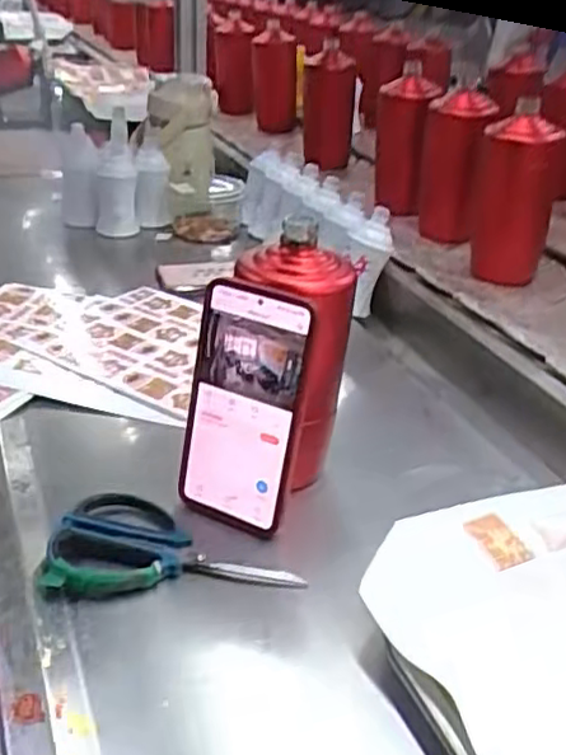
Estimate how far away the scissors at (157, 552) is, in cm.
51.8
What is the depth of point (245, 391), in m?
0.515
